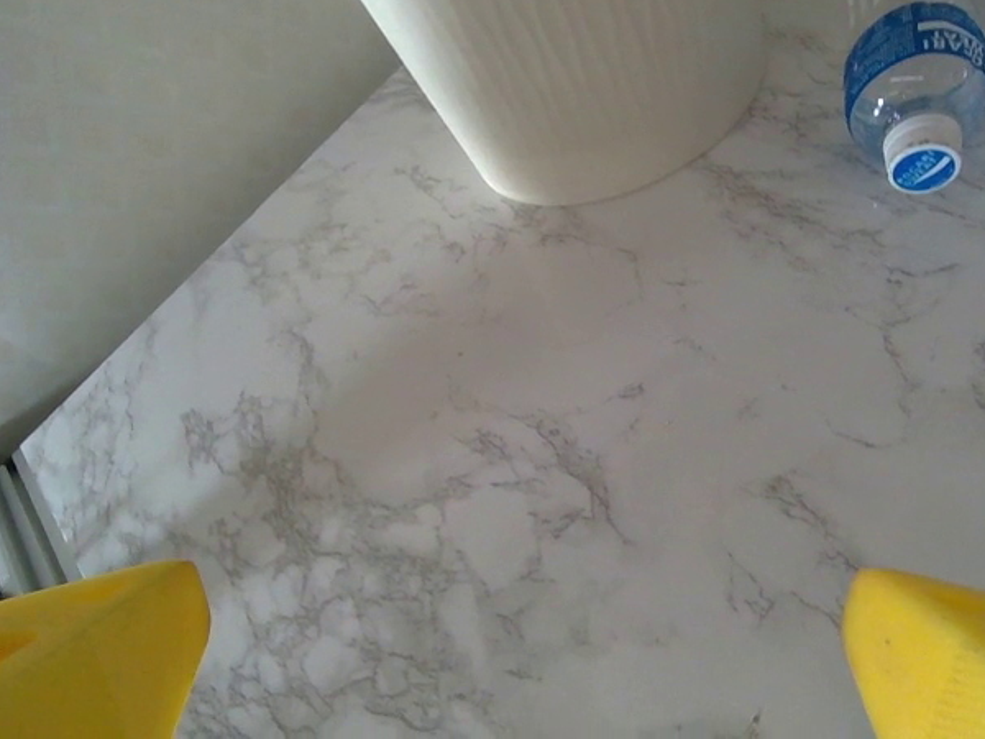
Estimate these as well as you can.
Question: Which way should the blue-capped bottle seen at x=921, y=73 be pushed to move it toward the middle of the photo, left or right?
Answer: left

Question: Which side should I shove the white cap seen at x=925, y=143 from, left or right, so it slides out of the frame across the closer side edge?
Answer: left

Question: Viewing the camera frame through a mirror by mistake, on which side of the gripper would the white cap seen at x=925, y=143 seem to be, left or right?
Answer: left

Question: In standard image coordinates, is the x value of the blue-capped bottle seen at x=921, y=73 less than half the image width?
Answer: no

